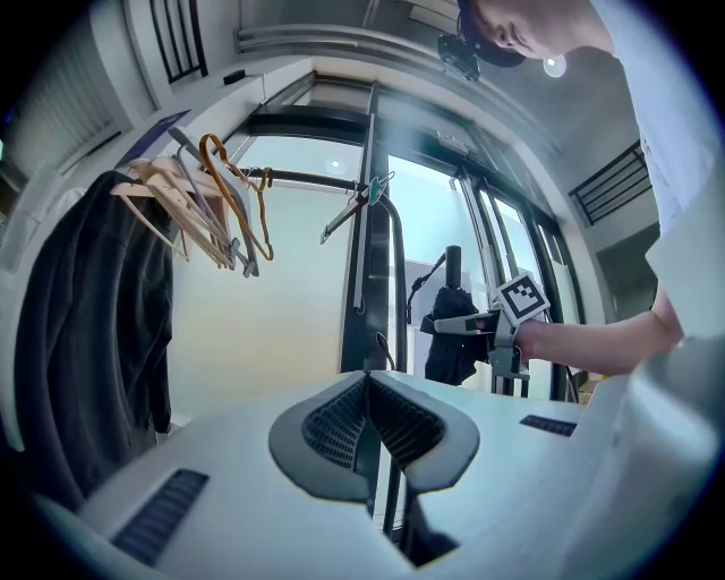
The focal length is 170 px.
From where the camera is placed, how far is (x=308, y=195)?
2.511 ft

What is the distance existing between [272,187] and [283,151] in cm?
42.0

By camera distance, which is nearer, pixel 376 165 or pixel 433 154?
pixel 376 165

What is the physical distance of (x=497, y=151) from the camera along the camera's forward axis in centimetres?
154.9

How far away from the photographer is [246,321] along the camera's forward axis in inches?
21.63

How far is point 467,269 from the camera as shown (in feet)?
2.76

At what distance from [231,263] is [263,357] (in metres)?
0.34

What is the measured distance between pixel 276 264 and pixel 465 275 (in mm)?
901

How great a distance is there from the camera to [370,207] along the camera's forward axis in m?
0.72

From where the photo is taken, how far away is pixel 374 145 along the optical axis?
91.4 centimetres

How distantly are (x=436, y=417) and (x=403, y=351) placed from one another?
28.7 cm

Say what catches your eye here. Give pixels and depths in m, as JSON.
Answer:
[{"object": "umbrella", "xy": [451, 356], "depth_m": 0.262}]

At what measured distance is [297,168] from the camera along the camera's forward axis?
33.52 inches

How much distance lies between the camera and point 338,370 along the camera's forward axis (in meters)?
0.56

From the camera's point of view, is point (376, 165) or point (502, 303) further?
point (376, 165)

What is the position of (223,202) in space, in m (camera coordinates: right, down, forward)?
(-0.352, -0.219, 0.330)

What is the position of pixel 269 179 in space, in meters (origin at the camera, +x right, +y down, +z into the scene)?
(-0.246, -0.285, 0.365)

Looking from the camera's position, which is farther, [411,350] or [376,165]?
[376,165]
